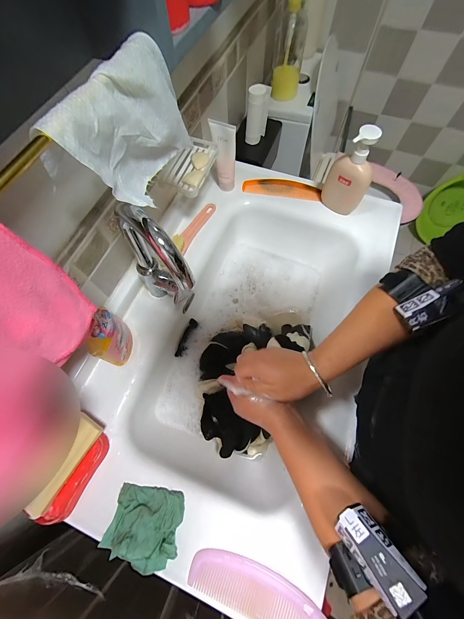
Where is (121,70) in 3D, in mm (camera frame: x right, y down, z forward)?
(-102, -221, 236)

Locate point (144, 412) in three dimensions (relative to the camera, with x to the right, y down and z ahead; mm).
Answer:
(-183, 215, 535)

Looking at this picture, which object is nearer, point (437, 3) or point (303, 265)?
point (303, 265)

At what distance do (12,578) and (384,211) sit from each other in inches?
36.06

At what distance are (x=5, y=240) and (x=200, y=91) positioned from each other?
56.7cm

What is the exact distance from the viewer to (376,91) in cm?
120.9

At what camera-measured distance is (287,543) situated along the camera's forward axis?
1.232 ft

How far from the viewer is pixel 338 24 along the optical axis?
0.98 metres

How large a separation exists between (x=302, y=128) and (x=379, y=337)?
86.2 centimetres

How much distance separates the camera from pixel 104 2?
0.26 metres

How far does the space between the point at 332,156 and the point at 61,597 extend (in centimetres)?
158.6

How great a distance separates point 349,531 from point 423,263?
28.3 cm

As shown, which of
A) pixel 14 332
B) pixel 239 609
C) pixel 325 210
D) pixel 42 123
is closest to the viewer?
pixel 42 123

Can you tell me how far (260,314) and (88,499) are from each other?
46.3 cm

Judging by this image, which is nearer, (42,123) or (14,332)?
(42,123)

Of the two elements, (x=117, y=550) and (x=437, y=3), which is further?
(x=437, y=3)

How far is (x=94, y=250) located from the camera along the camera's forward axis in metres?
0.42

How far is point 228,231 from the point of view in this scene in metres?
0.66

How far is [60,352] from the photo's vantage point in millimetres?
286

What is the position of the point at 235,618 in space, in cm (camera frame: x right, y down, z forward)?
(0.4, 40.9, 33.7)

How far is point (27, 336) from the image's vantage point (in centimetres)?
23.3

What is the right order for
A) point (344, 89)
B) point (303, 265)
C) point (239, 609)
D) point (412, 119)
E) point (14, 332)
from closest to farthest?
point (14, 332)
point (239, 609)
point (303, 265)
point (344, 89)
point (412, 119)

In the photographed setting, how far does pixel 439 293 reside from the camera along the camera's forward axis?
259 millimetres
